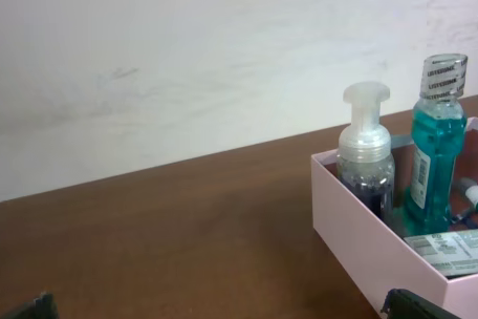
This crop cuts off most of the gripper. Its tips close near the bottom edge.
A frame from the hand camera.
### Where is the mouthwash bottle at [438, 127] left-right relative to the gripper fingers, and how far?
Right: 18.3 centimeters.

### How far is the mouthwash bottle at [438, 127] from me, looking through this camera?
29.1 centimeters.

